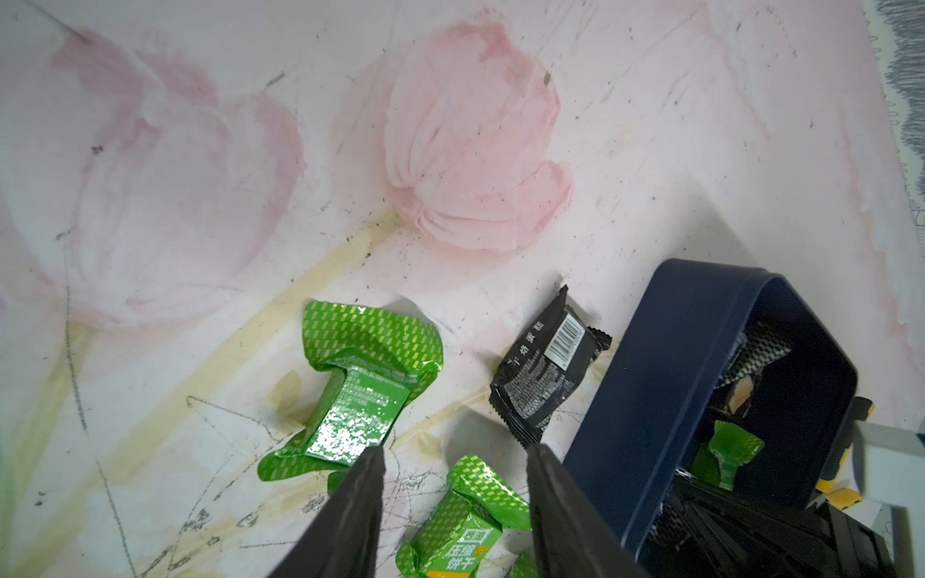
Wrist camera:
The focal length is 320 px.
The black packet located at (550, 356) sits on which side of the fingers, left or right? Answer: Right!
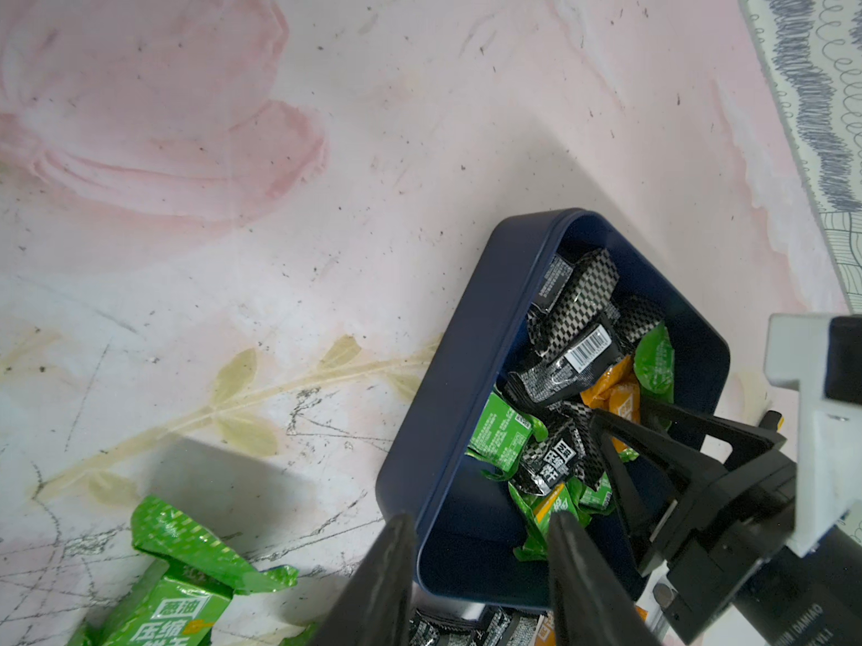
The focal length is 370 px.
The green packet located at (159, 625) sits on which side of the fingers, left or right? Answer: Left!
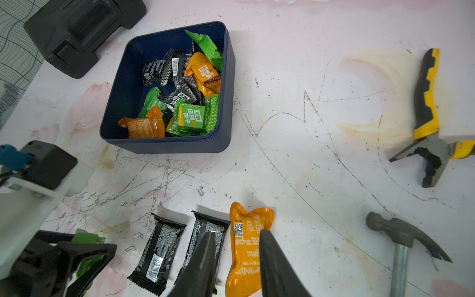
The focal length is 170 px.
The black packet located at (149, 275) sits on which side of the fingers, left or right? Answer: Left!
